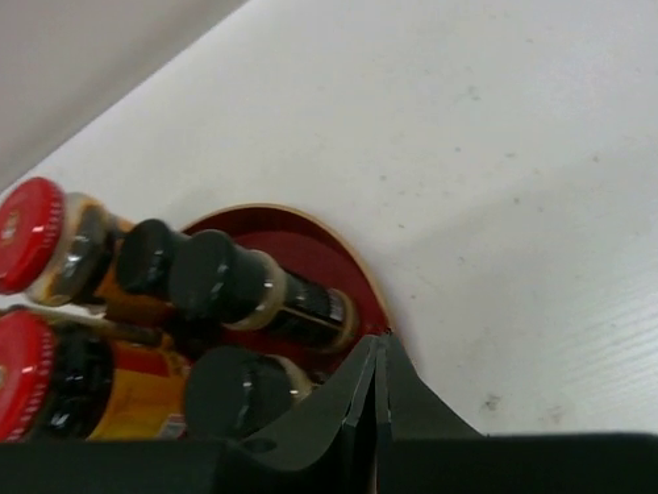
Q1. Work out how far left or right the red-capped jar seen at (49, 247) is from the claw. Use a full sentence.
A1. The left/right gap between the gripper fingers and the red-capped jar seen at (49, 247) measures 17.1 centimeters to the left.

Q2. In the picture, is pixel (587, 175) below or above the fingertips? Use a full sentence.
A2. In the picture, pixel (587, 175) is above the fingertips.

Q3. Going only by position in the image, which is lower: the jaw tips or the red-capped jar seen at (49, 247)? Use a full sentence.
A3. The jaw tips are lower in the image.

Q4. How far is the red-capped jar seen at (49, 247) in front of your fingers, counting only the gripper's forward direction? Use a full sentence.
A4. Along where the gripper points, the separation between its tips and the red-capped jar seen at (49, 247) is 9.9 centimeters.

